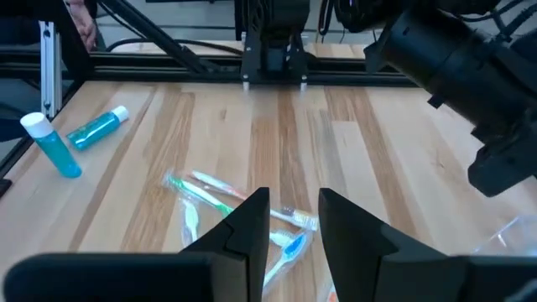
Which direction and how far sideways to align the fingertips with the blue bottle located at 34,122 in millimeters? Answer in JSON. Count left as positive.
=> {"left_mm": 269}
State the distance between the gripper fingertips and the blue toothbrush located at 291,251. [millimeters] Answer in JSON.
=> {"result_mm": 206}
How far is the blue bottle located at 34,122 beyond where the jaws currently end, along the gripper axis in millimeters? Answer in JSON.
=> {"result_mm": 193}
